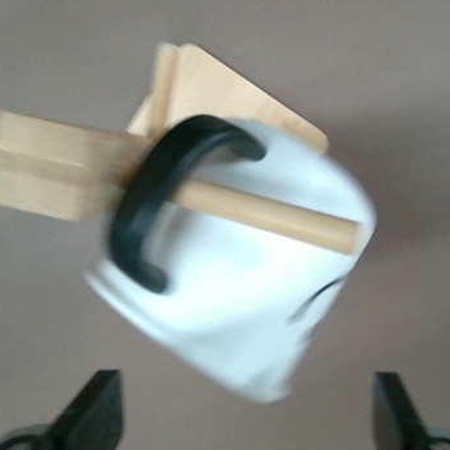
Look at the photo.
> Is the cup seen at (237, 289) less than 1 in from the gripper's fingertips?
No.
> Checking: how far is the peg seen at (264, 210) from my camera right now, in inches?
Roughly 5.8 in.
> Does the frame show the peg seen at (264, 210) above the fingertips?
Yes.
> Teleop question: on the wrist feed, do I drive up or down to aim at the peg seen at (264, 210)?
It has to go up to point at the peg seen at (264, 210).
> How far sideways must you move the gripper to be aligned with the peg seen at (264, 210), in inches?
Something like 0.2 in to the right.
